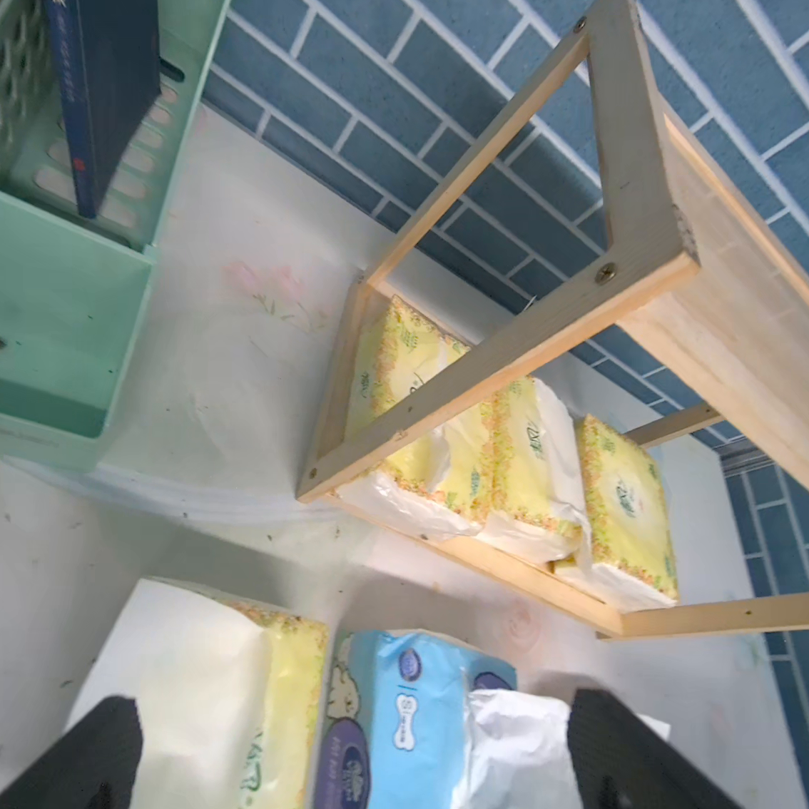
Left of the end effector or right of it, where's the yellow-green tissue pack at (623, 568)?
right

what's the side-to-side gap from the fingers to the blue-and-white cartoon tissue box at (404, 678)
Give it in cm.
right 2.6 centimetres

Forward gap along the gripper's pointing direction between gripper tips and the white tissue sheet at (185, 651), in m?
0.072 metres

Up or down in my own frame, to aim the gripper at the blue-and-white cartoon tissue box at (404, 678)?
down

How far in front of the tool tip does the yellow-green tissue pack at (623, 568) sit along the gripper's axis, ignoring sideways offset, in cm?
20.1 centimetres

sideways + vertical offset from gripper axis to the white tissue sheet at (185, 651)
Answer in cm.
left 6.7 centimetres, down 7.4 centimetres

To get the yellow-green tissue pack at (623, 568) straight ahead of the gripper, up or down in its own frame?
down

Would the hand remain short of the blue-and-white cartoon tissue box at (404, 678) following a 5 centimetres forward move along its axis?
yes

